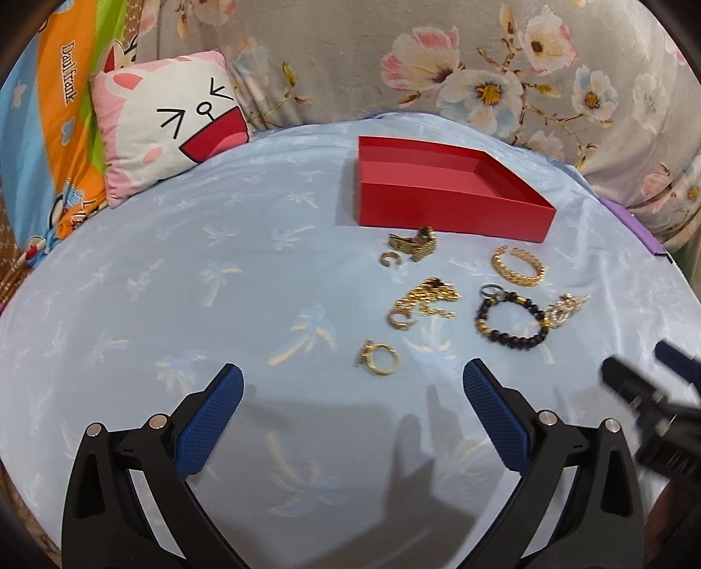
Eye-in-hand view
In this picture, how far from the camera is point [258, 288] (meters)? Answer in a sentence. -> Seen from the camera, point [258, 288] lies at a depth of 0.205 m.
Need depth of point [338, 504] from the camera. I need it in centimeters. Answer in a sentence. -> Point [338, 504] is at a depth of 9.7 cm.
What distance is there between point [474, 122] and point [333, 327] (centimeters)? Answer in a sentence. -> The estimated distance from point [333, 327] to point [474, 122] is 64.0 cm.
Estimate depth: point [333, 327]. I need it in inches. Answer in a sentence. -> Point [333, 327] sits 7.1 in from the camera.
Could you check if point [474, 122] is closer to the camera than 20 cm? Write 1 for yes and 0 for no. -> 0
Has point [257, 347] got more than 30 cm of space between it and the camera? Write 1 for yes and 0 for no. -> 0
